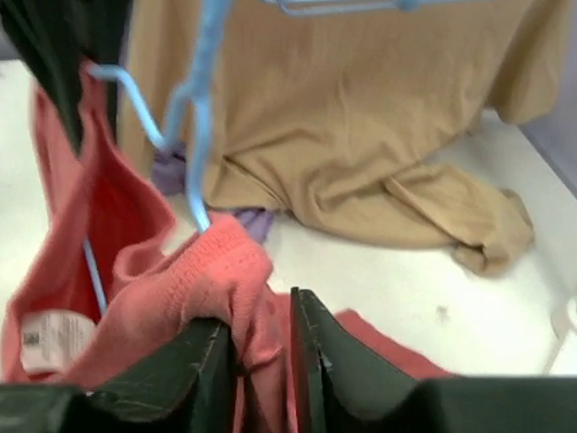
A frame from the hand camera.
The distance between the lens and the surface at (324, 24) is 507 millimeters.
With the surface at (163, 63) set to zero depth, the surface at (374, 41) sits at 74 millimeters.
Looking through the camera, the surface at (287, 61) is about 521 millimeters away.
From the look of it, the surface at (363, 246) is 580 millimeters from the camera.
